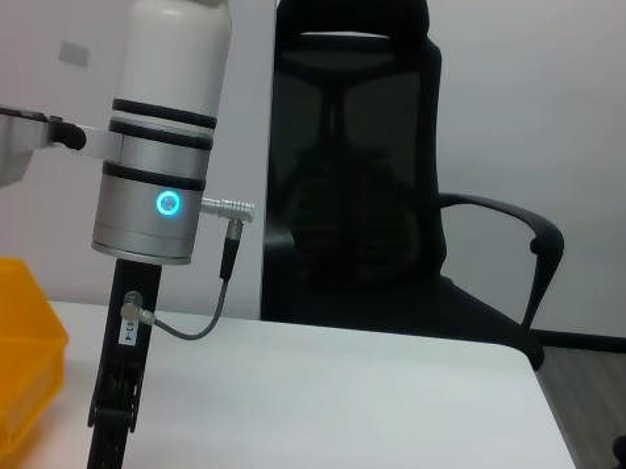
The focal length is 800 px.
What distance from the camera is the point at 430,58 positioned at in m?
1.904

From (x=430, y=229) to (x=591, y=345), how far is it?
124.0 centimetres

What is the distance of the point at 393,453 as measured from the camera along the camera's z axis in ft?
1.911

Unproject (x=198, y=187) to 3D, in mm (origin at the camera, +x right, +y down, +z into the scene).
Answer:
(-63, -26, 441)

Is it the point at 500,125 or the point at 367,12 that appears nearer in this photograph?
the point at 367,12

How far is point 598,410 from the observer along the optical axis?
8.051ft

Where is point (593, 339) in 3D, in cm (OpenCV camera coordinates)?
(97.0, 36.6, 286.2)

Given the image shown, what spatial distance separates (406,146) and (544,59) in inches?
34.96

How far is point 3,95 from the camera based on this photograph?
0.827m

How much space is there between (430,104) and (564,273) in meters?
1.109

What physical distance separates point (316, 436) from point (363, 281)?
4.290 ft

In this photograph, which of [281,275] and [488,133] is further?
[488,133]

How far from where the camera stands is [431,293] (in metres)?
1.861

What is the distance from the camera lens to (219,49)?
441mm

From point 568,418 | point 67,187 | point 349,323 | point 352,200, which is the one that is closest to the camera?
point 67,187

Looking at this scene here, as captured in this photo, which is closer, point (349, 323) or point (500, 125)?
point (349, 323)

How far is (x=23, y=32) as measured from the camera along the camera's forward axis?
809 millimetres

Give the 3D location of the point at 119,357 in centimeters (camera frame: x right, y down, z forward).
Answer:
(-10.5, 6.7, 42.9)

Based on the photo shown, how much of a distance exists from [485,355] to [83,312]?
16.12 inches

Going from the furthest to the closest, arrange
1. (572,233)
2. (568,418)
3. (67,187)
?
(572,233)
(568,418)
(67,187)

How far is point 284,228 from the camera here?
5.012 feet

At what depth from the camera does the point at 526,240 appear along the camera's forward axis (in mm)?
2717
